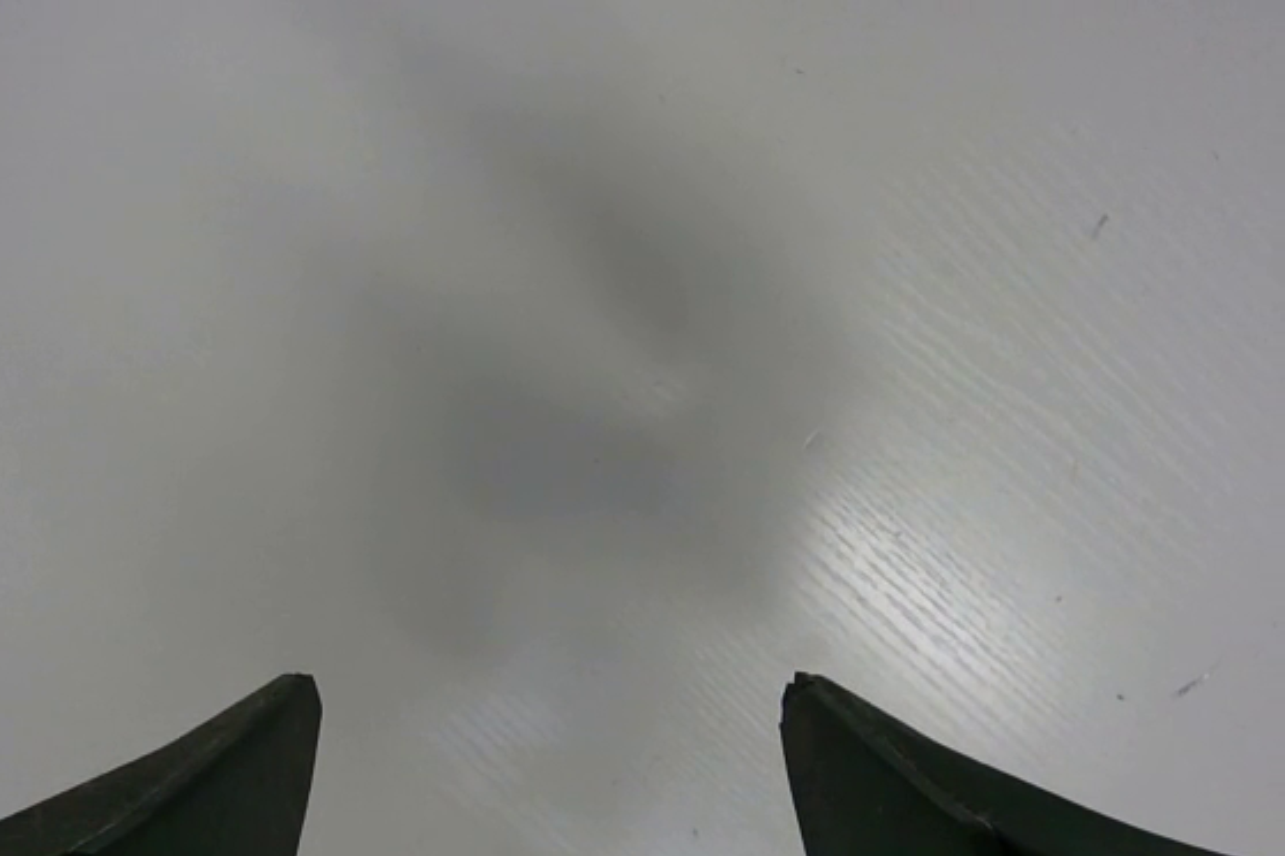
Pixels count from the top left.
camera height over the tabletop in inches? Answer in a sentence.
It's 10.8 inches up.
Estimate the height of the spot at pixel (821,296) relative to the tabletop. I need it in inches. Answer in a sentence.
Its height is 0.0 inches.
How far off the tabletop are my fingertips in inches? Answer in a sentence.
The tips are 5.3 inches up.
